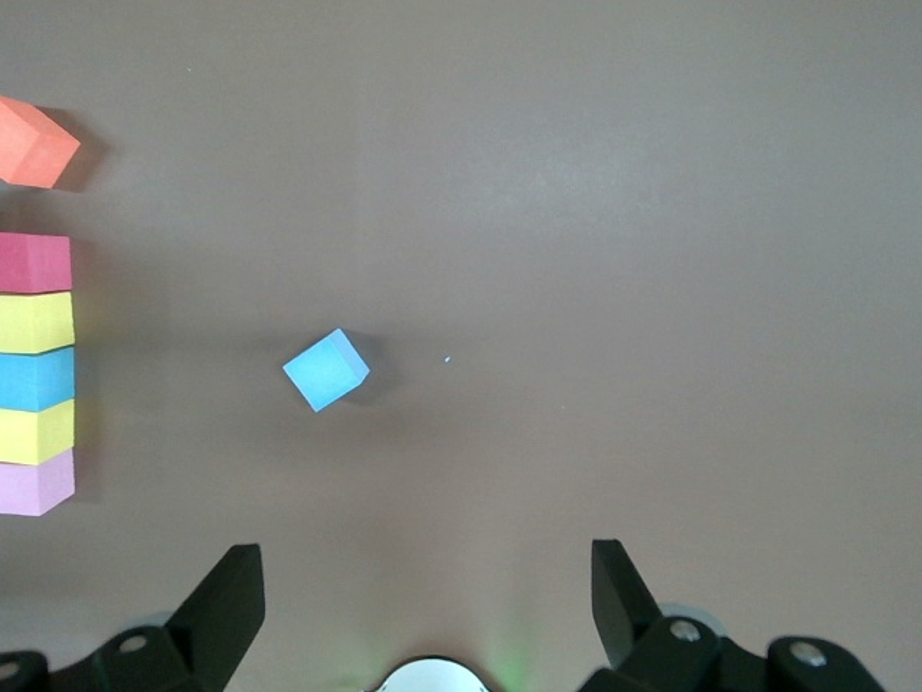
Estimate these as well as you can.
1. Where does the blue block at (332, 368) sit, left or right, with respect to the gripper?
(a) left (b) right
a
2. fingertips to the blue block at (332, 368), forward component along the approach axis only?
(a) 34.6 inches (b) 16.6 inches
b
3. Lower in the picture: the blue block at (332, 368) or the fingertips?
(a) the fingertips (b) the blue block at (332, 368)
a
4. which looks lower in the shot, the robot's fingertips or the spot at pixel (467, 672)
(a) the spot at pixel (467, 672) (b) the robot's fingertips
a
